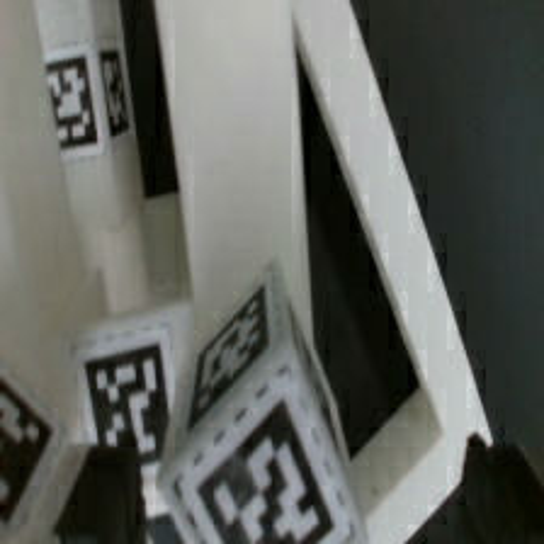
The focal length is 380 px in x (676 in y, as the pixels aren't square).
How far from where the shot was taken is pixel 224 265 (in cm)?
9.5

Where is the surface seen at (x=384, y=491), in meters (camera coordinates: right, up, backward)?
(0.056, -0.064, -0.196)

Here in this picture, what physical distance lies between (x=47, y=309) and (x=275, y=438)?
0.067m

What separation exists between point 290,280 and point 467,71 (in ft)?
0.475

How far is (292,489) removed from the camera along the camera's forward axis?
7.4 centimetres

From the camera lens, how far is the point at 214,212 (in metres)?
0.093

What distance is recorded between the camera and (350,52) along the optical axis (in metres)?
0.158

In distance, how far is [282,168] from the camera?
0.092 metres

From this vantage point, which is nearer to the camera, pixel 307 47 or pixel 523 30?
pixel 307 47

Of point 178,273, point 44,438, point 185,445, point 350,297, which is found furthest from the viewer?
point 350,297

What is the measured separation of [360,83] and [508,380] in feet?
0.466

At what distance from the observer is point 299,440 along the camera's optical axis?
0.237 feet

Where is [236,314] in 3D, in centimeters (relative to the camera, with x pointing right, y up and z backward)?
(-0.9, -0.6, -9.2)

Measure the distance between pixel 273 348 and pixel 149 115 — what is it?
13.8 cm

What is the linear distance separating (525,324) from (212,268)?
200 mm

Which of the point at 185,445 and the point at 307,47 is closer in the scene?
the point at 185,445

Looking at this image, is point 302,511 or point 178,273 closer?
point 302,511

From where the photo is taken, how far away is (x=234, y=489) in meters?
0.073

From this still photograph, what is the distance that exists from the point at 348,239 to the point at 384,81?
4.8 centimetres

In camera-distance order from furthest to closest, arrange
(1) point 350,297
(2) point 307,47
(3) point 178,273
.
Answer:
(1) point 350,297
(3) point 178,273
(2) point 307,47

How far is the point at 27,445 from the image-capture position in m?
0.089

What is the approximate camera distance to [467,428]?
0.191 metres

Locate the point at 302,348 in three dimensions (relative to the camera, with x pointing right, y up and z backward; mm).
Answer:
(6, -10, -82)
